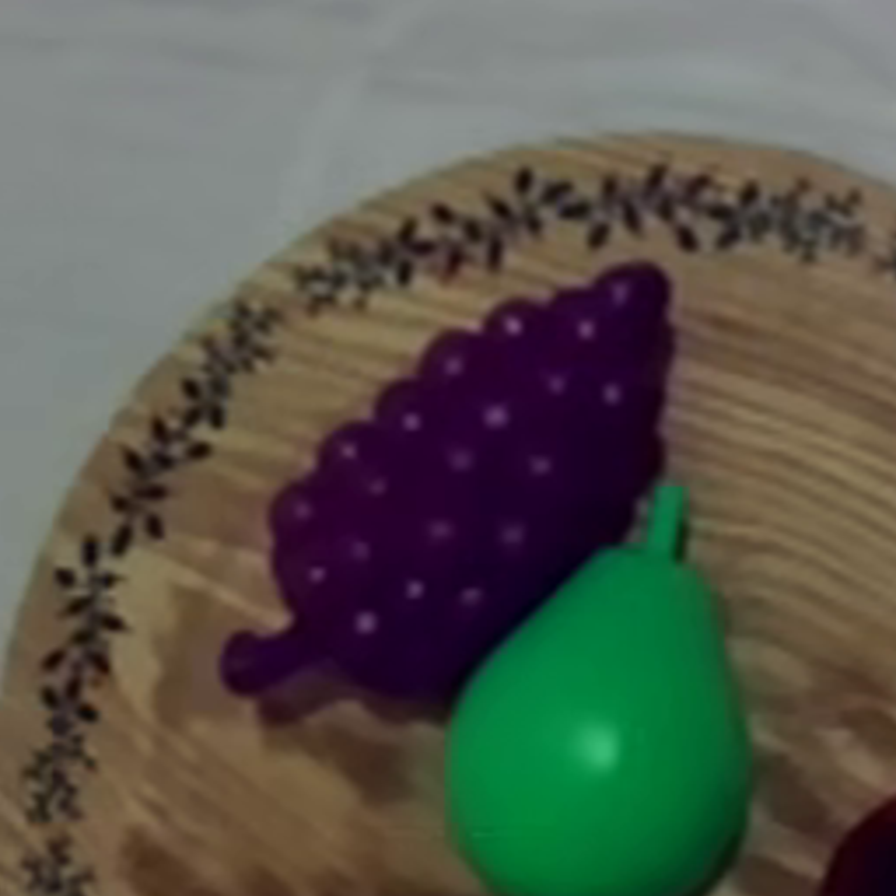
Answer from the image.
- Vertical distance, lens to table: 317 mm
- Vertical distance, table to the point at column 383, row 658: 39 mm
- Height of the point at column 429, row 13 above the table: 0 mm
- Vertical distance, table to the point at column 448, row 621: 43 mm
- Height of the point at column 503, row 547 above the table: 46 mm
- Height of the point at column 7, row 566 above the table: 0 mm
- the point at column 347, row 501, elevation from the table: 54 mm
